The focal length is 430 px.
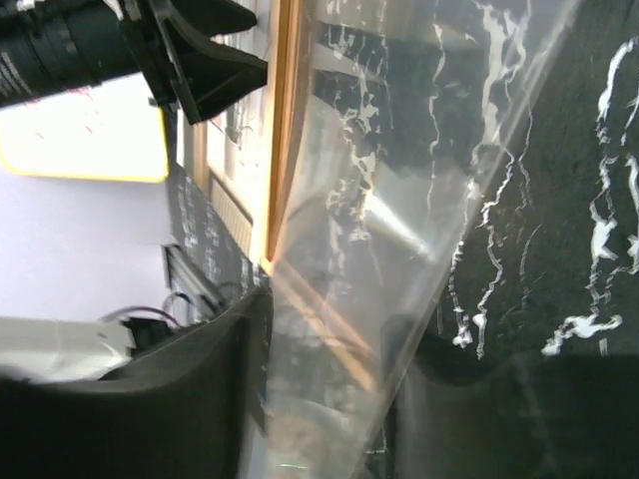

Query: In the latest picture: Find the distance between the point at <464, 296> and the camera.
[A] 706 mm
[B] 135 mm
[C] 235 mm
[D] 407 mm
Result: C
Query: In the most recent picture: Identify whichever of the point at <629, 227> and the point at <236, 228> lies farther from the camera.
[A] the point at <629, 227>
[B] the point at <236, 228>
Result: B
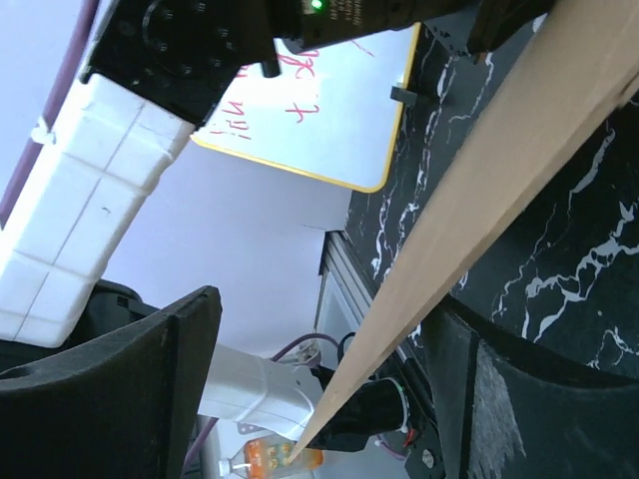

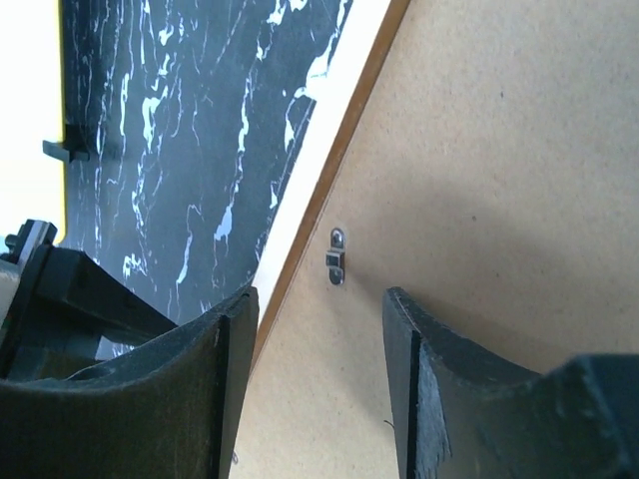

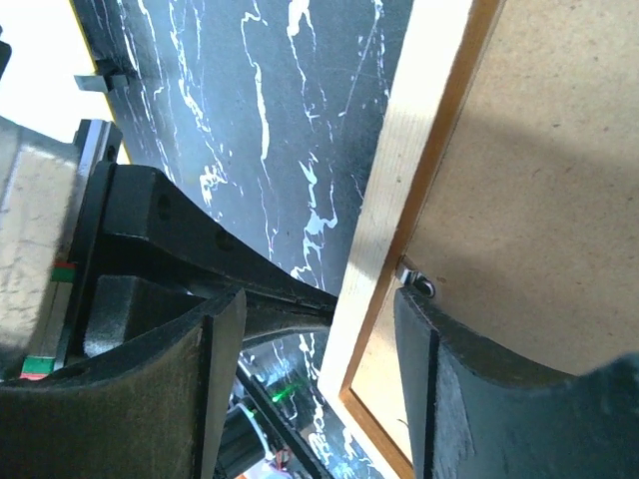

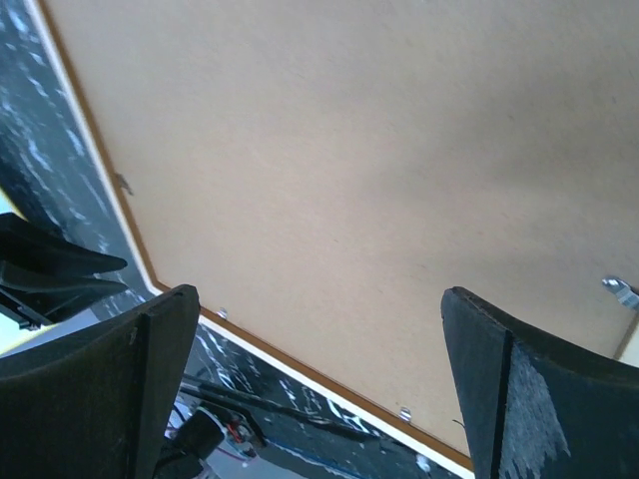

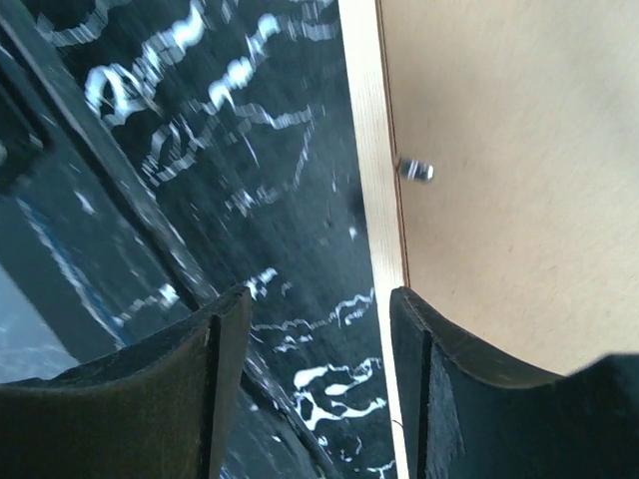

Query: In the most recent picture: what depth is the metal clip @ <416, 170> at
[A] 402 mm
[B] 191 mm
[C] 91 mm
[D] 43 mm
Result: B
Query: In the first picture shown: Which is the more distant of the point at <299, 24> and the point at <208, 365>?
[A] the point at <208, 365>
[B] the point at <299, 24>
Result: B
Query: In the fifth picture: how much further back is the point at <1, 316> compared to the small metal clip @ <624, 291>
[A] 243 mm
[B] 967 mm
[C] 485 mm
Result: C
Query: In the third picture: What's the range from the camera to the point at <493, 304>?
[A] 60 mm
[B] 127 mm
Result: B
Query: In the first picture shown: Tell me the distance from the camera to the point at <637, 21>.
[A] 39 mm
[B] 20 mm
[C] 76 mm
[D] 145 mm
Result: D
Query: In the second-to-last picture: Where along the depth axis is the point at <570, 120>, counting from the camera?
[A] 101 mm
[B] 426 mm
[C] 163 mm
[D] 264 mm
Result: C
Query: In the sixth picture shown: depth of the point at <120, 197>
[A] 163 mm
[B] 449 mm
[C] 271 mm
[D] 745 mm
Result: C
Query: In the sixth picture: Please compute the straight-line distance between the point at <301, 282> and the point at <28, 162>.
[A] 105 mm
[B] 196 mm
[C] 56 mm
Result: B
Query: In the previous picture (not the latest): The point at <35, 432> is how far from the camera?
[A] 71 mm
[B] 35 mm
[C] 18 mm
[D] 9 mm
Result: A
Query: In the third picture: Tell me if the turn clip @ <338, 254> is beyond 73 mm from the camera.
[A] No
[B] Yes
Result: B
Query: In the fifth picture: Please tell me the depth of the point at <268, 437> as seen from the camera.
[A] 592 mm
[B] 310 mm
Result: A
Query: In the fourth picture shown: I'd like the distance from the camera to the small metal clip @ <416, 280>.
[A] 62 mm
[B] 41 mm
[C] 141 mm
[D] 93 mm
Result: C
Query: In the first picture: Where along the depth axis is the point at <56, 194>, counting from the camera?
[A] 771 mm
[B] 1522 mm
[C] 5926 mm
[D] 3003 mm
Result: A
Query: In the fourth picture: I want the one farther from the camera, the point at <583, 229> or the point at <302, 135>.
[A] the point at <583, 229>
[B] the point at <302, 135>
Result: B
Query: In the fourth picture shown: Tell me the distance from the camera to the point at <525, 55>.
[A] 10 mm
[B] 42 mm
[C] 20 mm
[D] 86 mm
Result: D
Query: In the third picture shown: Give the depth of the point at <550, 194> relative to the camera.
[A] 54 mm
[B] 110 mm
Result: B
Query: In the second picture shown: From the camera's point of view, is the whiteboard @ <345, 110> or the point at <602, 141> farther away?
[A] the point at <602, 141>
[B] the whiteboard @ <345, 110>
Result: B
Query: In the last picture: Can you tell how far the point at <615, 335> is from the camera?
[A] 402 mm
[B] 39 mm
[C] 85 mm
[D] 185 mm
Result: D
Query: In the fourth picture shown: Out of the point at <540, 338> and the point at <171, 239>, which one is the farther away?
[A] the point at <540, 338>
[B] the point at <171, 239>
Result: B
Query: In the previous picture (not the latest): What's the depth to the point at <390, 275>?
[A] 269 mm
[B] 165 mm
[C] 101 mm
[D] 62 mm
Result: A
